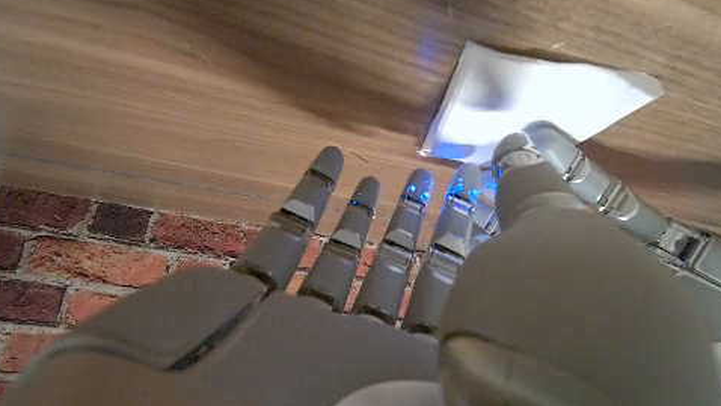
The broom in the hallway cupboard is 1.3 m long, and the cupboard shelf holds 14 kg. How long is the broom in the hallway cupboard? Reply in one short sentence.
The broom is 1.3 m long.
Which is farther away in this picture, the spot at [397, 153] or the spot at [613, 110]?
spot at [397, 153]
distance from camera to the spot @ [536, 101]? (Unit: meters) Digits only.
0.143
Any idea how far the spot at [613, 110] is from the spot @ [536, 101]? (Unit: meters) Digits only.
0.033
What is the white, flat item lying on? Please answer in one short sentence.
It is lying on a wood-grain surface.
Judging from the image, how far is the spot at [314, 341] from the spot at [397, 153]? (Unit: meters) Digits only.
0.170
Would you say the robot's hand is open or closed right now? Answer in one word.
Open
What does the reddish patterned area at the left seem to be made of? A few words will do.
Brick, or a brick-look covering
